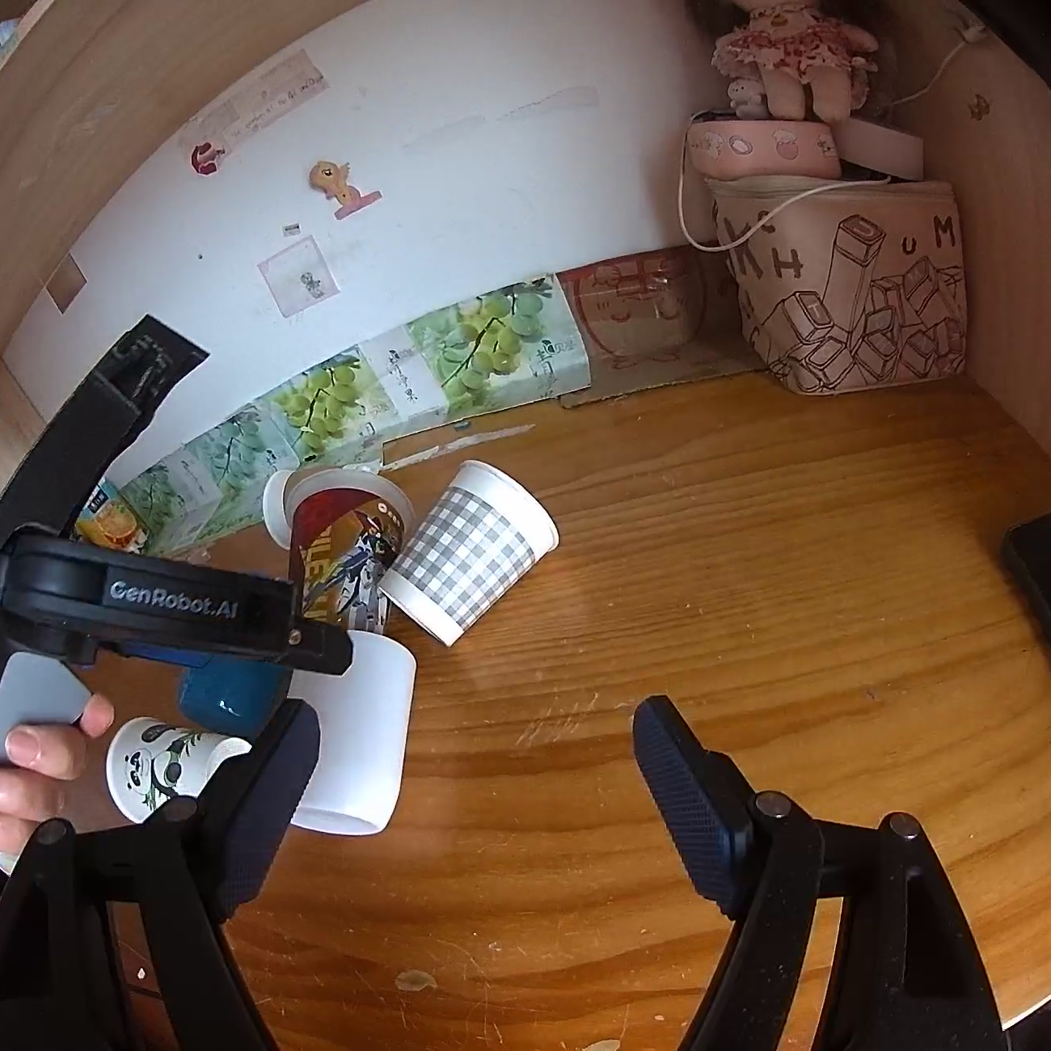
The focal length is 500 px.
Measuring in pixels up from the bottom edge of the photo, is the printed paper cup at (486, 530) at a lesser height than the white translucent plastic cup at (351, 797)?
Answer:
No
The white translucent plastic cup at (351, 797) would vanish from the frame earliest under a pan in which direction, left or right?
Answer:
Right
